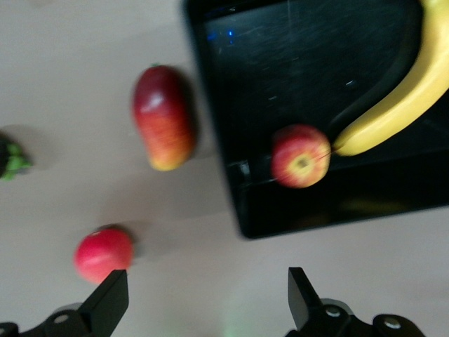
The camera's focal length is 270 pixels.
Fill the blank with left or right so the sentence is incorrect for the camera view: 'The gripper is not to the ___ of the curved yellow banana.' left
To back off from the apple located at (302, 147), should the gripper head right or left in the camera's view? left
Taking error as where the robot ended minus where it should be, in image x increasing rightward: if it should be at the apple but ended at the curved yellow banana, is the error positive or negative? positive
